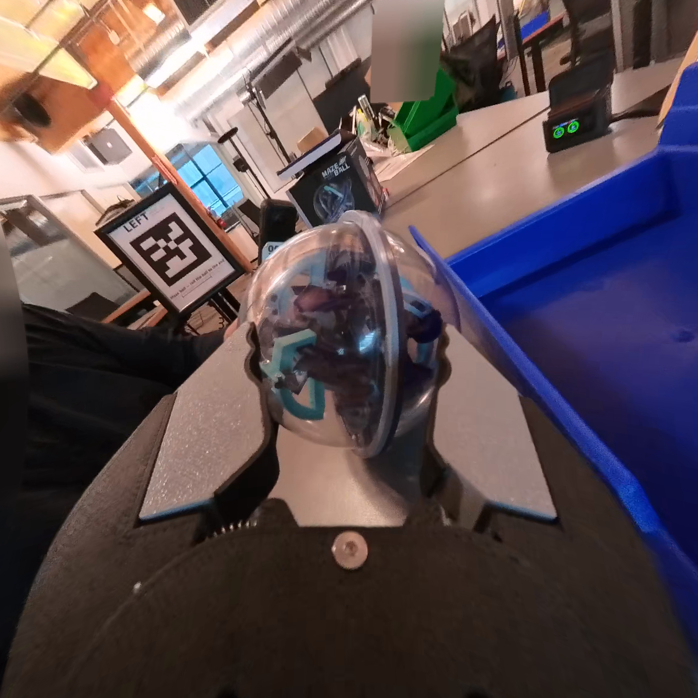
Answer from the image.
In this photo, of the surface at (121, 377) and the blue plastic bin located at (589, 302), the more distant one is the surface at (121, 377).
The depth of the surface at (399, 348) is 12.3 centimetres.
The surface at (283, 489) lies at roughly 25.3 centimetres from the camera.
